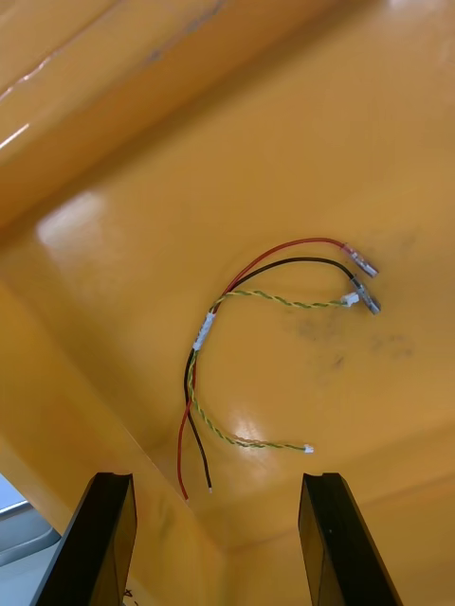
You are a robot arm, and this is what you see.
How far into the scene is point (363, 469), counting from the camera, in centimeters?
23.7 centimeters
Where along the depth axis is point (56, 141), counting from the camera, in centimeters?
12.9 centimeters
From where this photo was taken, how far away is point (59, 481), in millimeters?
179 millimeters
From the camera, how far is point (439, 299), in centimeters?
19.5 centimeters
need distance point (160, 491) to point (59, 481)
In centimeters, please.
8.6 centimeters
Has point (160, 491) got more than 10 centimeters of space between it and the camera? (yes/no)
yes
